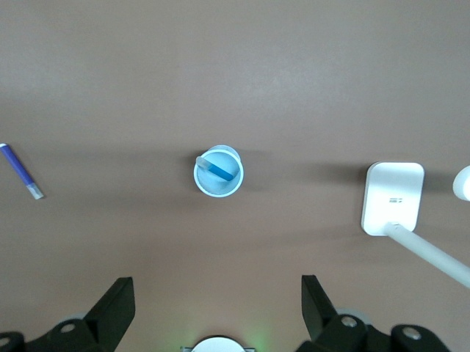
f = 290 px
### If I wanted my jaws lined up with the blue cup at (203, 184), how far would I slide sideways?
left: 5.0 cm

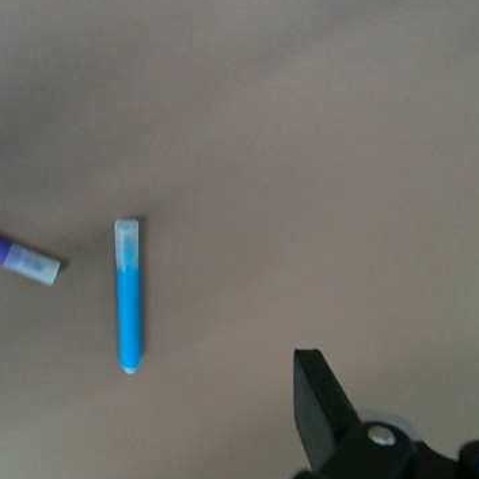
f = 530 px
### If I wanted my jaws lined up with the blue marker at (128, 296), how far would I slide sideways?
left: 1.9 cm

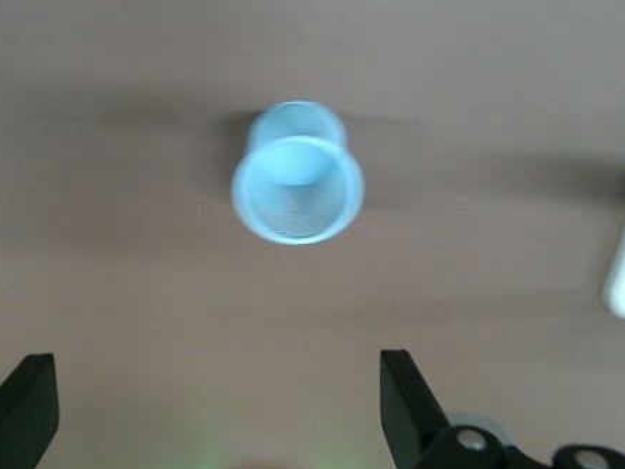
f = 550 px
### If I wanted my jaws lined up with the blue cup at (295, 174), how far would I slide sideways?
right: 5.0 cm

